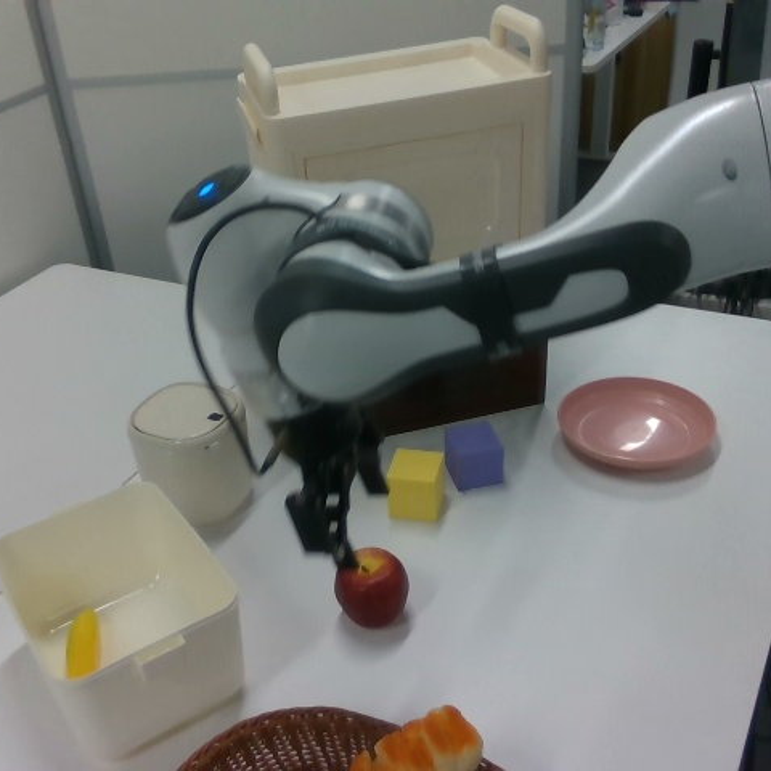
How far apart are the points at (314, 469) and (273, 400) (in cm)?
7.8
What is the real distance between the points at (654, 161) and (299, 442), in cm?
33.9
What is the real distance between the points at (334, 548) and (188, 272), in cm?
25.5
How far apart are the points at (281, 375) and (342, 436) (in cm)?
17.0
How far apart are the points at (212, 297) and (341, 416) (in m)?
0.15
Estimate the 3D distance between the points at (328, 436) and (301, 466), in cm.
3.9
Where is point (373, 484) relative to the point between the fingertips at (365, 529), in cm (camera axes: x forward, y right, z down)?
2.3, 0.8, -3.7
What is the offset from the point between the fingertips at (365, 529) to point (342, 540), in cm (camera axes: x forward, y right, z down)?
-6.6, -2.0, -0.1
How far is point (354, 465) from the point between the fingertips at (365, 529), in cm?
7.2
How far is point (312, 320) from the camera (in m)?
0.57
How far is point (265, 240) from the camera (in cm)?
66.4
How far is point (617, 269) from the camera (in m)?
0.55
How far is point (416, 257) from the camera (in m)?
0.64
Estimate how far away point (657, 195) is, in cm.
54.8
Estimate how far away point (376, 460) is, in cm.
86.8
